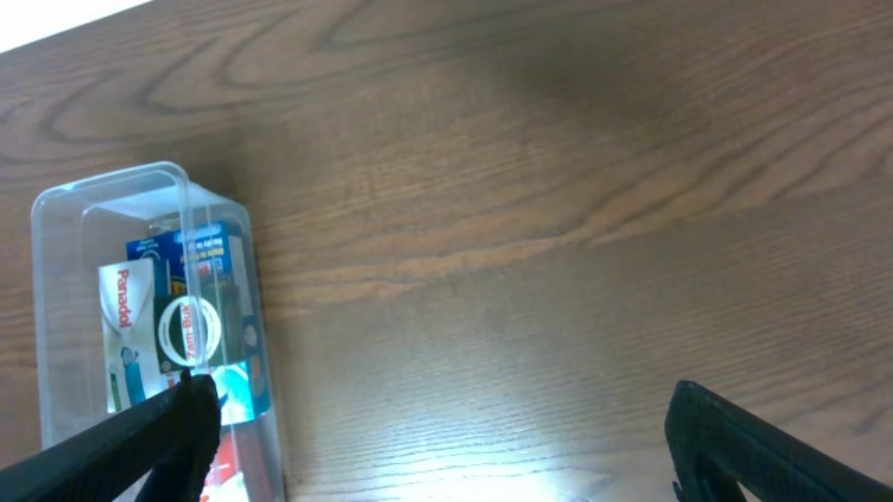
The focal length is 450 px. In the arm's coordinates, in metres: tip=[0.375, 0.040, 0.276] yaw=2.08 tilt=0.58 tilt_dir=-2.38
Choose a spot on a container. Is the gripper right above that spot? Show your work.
Container: at (116, 208)
Going straight down, the gripper lands at: (500, 335)
Offset right in the image ≈ -0.323 m
Offset up in the image ≈ 0.105 m
Image right, in the arm's axes = (cos(yaw), sin(yaw)) = (cos(2.08), sin(2.08)) = (-0.487, 0.873)
Image up, in the arm's axes = (-sin(yaw), cos(yaw)) = (-0.873, -0.487)
Move = offset right × image right + offset up × image up = -0.323 × (-0.487, 0.873) + 0.105 × (-0.873, -0.487) = (0.066, -0.333) m
New position = tip + move = (0.375, 0.040) + (0.066, -0.333) = (0.441, -0.293) m
Distance to move = √(0.066² + (-0.333)²) = 0.339 m
Lined up (within 0.02 m)? 0.339 ≥ 0.02, so no
